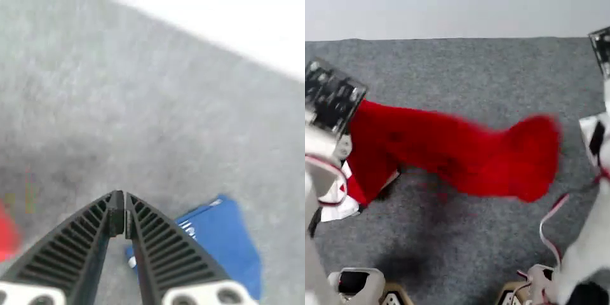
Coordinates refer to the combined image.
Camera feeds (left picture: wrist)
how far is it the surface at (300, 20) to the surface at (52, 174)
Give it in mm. about 445 millimetres
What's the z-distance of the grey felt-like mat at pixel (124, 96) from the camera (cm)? about 41.3 centimetres
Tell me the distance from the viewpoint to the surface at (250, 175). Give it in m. about 0.466 metres
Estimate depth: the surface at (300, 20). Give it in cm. about 46.5 centimetres
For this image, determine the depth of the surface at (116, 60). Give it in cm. about 42.3 centimetres
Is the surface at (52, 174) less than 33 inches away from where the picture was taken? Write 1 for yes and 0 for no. 1
